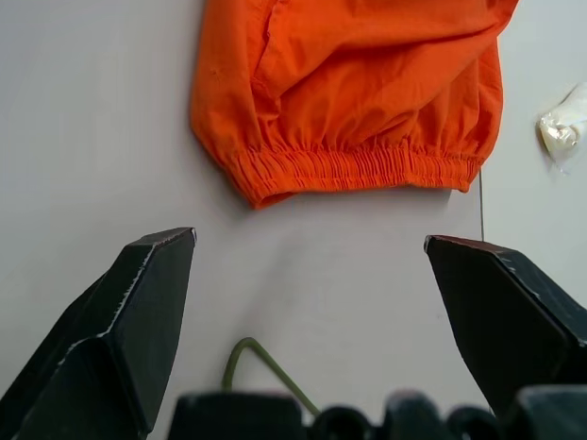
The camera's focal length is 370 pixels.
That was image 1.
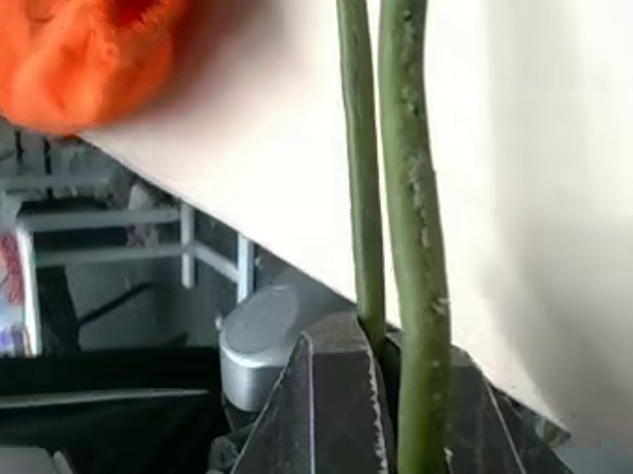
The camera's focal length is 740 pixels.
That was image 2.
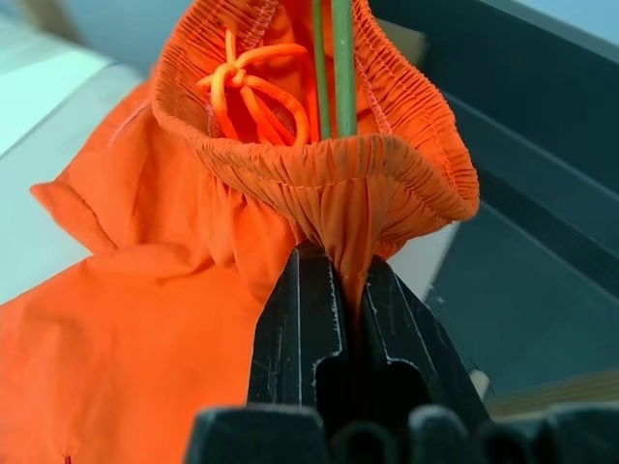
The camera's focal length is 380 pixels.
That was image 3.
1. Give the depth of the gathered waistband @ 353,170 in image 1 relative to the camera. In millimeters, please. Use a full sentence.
The depth of the gathered waistband @ 353,170 in image 1 is 223 mm.
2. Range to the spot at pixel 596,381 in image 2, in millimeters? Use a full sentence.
Looking through the camera, the spot at pixel 596,381 in image 2 is about 97 mm away.
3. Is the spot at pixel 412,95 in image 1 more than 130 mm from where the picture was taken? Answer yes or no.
yes
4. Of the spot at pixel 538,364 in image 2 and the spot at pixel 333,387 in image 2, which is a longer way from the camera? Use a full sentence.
Comparing the spot at pixel 538,364 in image 2 with the spot at pixel 333,387 in image 2, the object at greater depth is the spot at pixel 538,364 in image 2.
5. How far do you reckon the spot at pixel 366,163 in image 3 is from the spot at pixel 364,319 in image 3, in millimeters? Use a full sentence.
distance from the spot at pixel 366,163 in image 3 to the spot at pixel 364,319 in image 3 is roughly 27 mm
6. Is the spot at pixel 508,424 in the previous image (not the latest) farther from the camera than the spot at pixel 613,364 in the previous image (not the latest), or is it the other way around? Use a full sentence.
Of the spot at pixel 508,424 in the previous image (not the latest) and the spot at pixel 613,364 in the previous image (not the latest), the one with the larger depth is the spot at pixel 613,364 in the previous image (not the latest).
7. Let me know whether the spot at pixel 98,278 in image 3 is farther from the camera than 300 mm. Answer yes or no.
no
